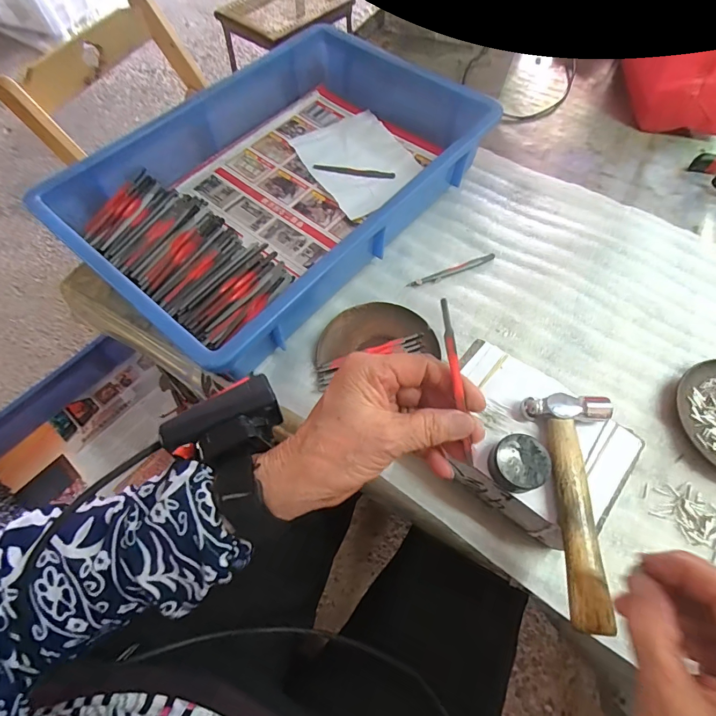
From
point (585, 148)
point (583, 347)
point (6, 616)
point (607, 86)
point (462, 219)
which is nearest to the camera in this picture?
point (6, 616)

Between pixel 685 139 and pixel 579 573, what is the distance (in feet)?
1.943

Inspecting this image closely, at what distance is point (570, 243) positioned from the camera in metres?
0.453

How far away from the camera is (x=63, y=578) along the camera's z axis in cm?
21.9

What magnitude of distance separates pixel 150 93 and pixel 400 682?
5.744 ft

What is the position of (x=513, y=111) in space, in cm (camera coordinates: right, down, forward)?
(22.1, -34.9, 58.0)

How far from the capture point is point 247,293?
0.397 metres

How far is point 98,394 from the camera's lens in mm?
673

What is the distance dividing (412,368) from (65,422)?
2.127ft

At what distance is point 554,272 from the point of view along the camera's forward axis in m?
0.436

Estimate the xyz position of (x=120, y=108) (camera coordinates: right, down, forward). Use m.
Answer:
(-0.808, -0.848, 1.390)

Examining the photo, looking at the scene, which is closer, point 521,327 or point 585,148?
point 521,327

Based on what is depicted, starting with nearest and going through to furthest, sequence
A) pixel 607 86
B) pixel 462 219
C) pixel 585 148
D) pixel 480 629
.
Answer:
pixel 480 629, pixel 462 219, pixel 585 148, pixel 607 86

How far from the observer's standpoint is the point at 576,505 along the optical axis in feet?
0.892

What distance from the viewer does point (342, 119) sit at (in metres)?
0.557

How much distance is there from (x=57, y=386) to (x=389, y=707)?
60.8 centimetres

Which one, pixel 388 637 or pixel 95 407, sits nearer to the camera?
pixel 388 637

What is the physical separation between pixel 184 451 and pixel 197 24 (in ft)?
6.561

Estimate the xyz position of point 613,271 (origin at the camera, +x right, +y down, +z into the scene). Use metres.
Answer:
(0.271, -0.091, 0.434)

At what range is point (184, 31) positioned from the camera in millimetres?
1556

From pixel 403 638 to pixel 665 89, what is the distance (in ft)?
2.298

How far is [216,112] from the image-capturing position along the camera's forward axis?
0.477m

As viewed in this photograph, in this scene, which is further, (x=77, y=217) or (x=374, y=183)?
(x=374, y=183)
